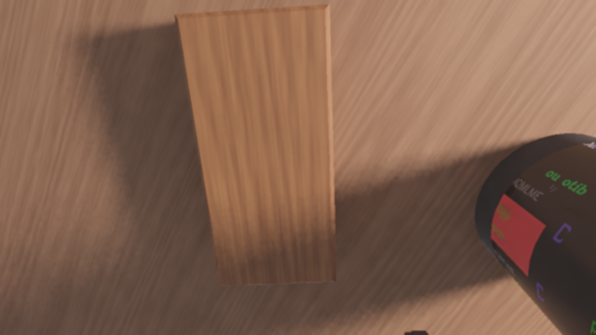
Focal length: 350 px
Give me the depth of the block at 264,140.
Roughly 120 mm.
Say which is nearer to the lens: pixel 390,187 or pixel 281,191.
Pixel 281,191.
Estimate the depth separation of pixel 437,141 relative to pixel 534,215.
Roughly 26 mm.
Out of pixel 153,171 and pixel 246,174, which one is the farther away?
Pixel 153,171.
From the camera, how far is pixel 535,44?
Roughly 133 mm.
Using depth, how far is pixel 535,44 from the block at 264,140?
Roughly 110 mm.
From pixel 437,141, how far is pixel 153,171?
Roughly 123 mm.
